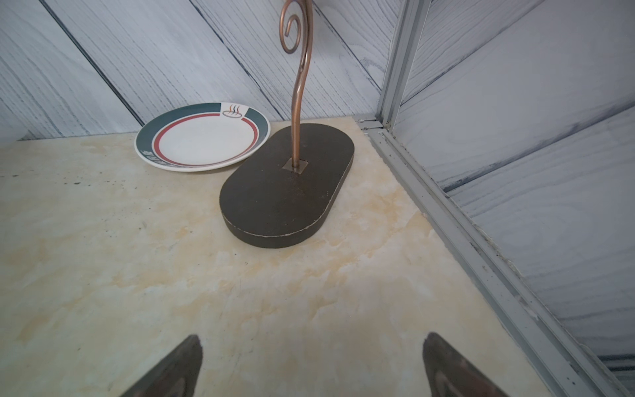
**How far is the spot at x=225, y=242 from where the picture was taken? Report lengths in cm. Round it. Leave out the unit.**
20

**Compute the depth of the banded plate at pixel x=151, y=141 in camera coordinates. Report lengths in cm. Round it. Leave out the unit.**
28

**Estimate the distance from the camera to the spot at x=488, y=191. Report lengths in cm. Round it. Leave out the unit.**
26

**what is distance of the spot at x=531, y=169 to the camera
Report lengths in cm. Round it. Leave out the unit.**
23

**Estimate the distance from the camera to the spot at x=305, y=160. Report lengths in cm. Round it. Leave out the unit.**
25

